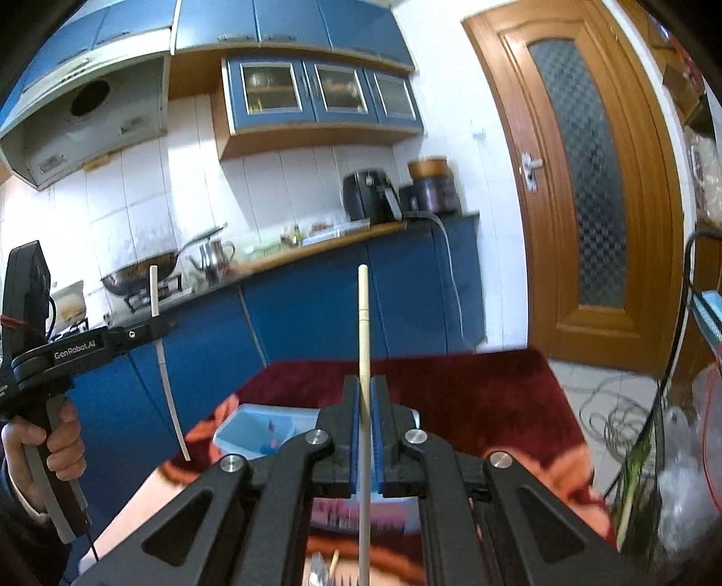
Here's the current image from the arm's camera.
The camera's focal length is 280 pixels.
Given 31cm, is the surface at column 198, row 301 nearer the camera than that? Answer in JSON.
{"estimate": false}
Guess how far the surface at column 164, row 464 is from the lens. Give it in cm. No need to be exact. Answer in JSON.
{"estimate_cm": 31}
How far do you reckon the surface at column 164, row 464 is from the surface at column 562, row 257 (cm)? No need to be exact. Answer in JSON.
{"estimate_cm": 150}
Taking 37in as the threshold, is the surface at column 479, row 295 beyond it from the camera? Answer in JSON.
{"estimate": true}
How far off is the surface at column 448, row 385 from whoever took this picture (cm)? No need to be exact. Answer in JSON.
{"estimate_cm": 40}
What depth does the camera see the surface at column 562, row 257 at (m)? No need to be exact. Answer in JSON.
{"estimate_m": 1.01}
